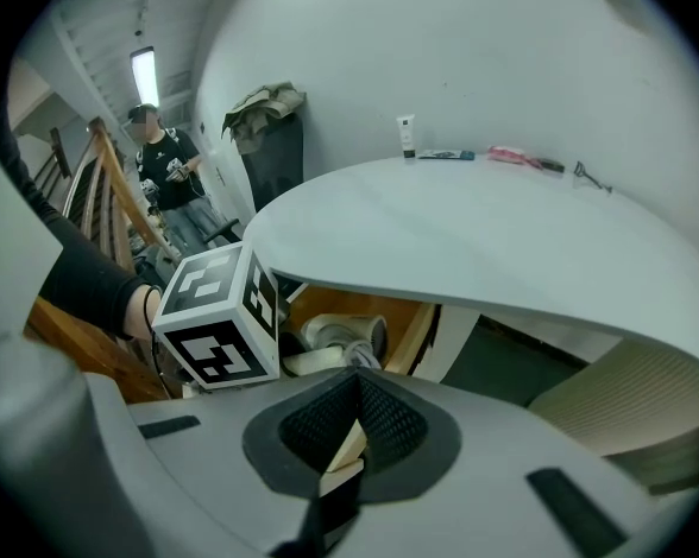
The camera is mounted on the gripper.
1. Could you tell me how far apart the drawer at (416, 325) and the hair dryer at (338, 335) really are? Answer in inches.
3.9
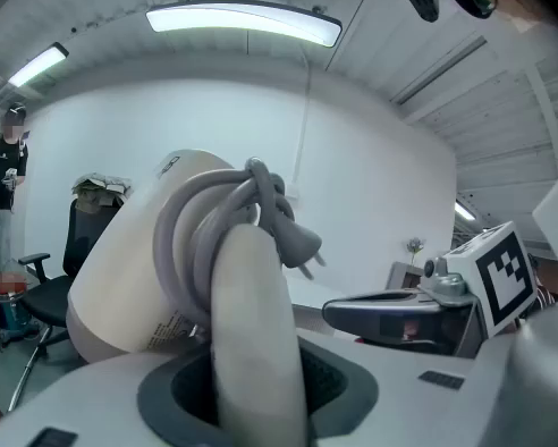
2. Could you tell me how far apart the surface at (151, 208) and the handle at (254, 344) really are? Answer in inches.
3.4
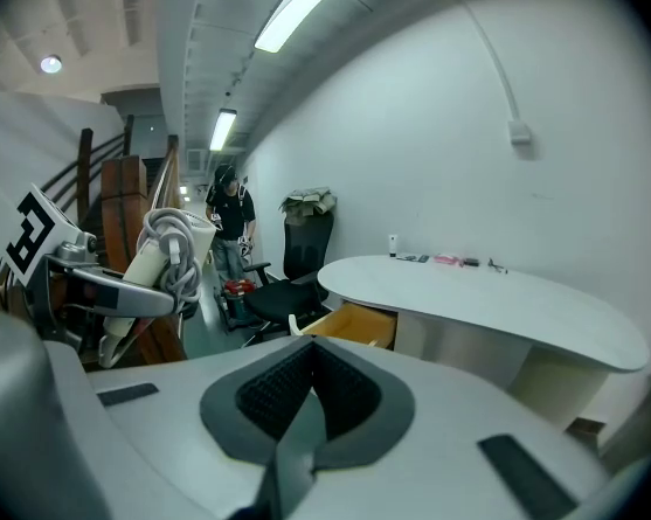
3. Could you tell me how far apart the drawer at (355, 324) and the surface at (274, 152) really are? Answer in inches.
83.5
